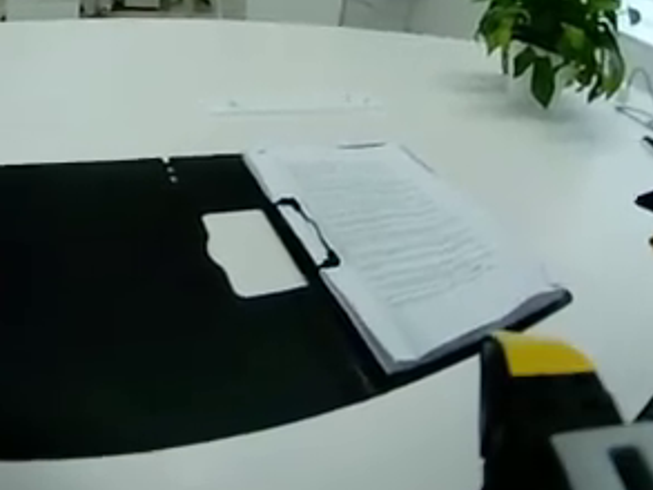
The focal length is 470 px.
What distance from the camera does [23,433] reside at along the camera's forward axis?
20.5 cm

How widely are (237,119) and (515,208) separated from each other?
37.0cm

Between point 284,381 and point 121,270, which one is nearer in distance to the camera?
point 284,381

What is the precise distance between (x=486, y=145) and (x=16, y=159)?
2.082 ft

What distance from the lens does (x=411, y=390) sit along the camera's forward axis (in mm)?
302

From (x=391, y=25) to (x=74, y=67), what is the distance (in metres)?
3.318

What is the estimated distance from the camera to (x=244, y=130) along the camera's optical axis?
0.562 m

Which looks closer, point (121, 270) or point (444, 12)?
point (121, 270)

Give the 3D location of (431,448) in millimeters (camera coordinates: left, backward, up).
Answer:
(-69, -266, -127)

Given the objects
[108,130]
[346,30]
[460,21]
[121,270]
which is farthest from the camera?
[460,21]

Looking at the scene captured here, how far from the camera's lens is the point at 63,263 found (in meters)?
0.312

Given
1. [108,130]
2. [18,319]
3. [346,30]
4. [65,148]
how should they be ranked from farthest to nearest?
[346,30] → [108,130] → [65,148] → [18,319]

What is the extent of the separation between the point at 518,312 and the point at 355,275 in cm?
14.4

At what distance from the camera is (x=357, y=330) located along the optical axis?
336mm

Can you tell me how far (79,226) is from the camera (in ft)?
1.149

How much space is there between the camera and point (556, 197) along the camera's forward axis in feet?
1.913

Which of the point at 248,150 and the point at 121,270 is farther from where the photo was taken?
the point at 248,150

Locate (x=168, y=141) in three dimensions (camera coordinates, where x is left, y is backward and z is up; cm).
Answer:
(17.8, -49.7, 11.5)

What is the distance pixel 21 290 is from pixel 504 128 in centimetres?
75.8

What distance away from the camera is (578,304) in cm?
40.5

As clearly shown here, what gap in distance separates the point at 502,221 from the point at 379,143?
0.200 meters

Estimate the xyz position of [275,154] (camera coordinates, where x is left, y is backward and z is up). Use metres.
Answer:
(0.055, -0.500, 0.098)

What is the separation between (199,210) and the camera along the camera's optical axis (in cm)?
40.7
